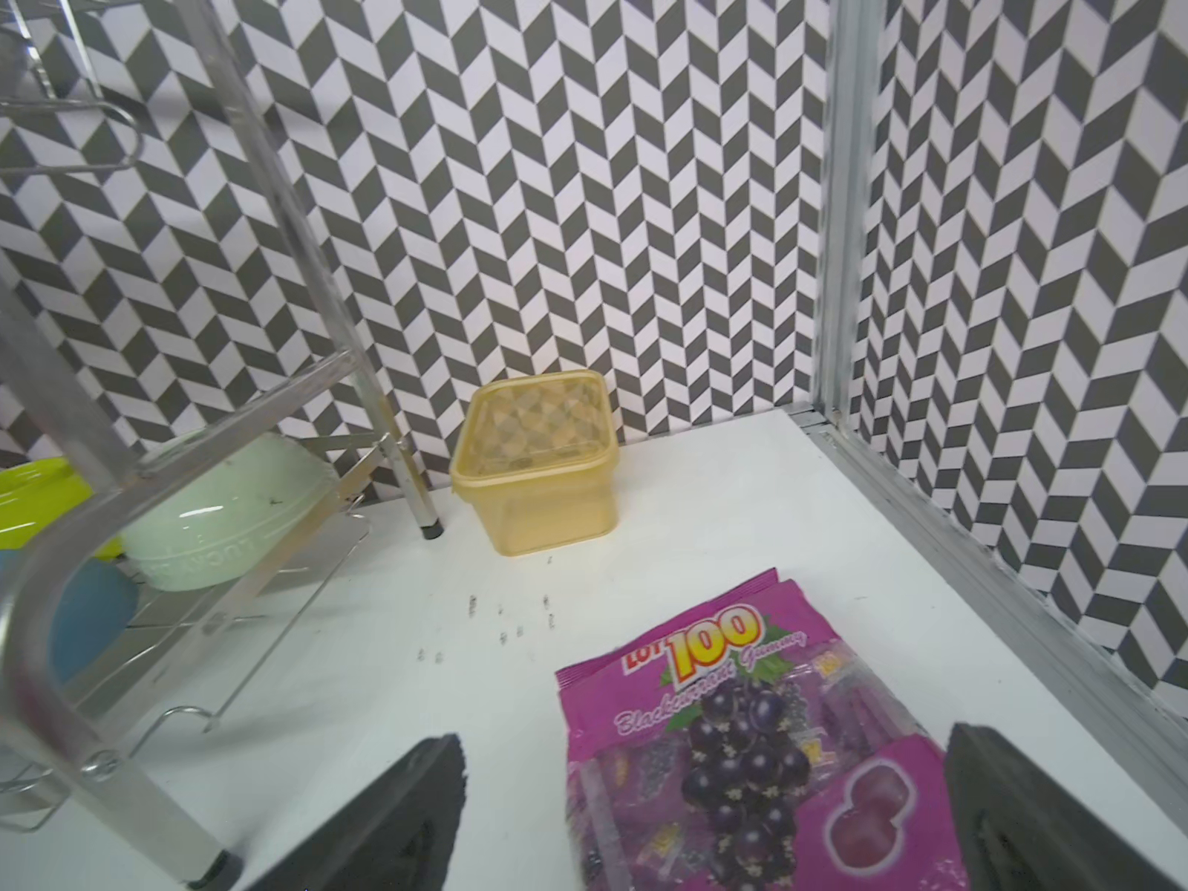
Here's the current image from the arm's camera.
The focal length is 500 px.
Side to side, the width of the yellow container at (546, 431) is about 11.4 centimetres.
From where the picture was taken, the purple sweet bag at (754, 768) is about 19.1 centimetres away.
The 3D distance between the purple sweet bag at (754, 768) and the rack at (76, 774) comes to 24.3 centimetres.
